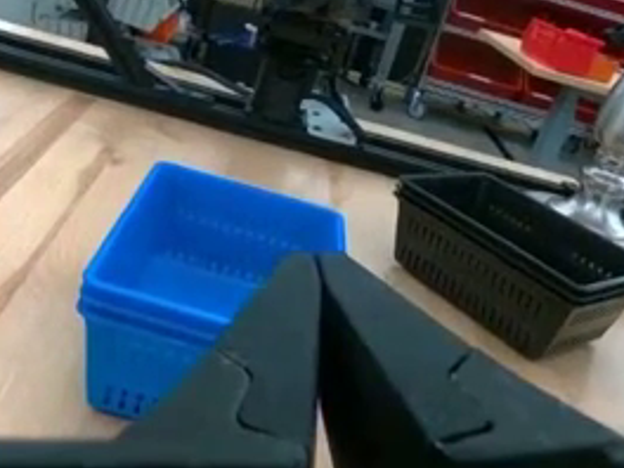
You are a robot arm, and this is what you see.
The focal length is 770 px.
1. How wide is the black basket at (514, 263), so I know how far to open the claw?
approximately 0.156 meters
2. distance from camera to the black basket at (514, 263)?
approximately 0.478 meters
